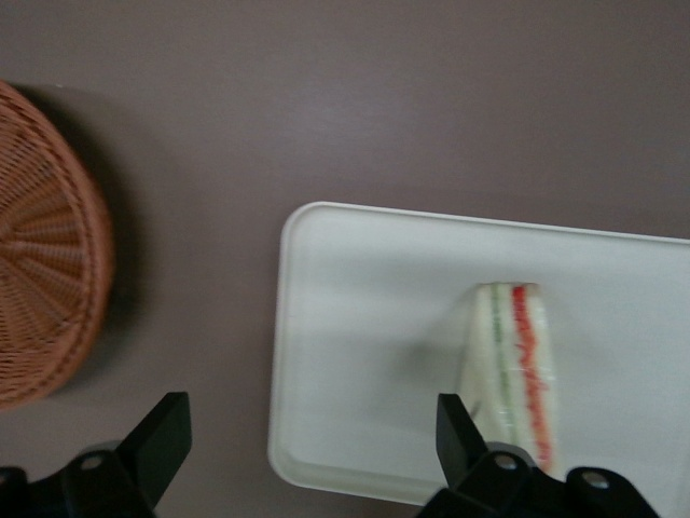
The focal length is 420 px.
Getting the fingertips onto the basket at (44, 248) requires moving 25.7cm left, 3.1cm up and 21.6cm forward.
Distance from the fingertips to the sandwich: 18.7cm.
The side-to-side move that centers the gripper on the tray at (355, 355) is 2.0cm right.
